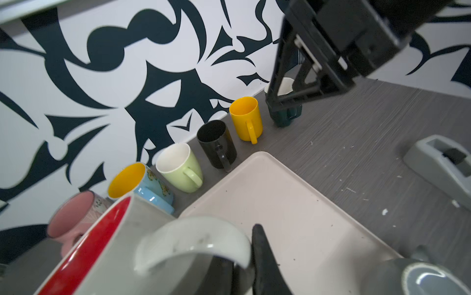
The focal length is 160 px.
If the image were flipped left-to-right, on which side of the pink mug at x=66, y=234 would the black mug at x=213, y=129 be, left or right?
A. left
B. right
A
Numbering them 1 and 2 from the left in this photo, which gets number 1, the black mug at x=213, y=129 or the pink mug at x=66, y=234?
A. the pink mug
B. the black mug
A
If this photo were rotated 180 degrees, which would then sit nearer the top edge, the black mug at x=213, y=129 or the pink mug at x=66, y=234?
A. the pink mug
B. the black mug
A
